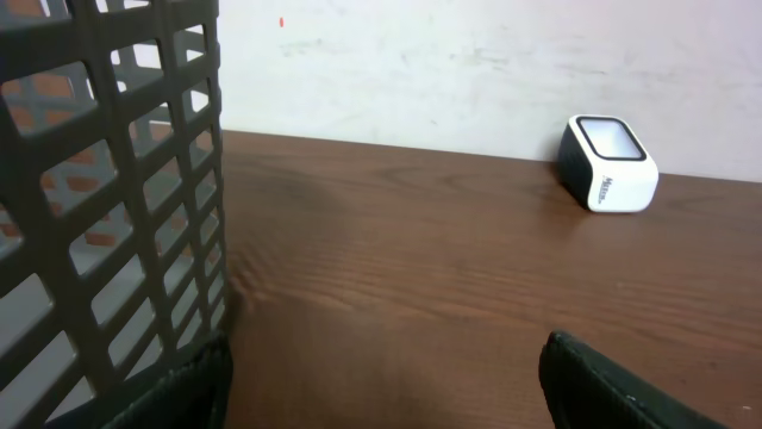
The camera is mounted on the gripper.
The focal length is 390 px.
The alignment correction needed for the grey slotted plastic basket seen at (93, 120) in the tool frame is 3.2 inches left and 1.9 inches up.
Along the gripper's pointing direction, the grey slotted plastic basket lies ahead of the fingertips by 1.5 inches.
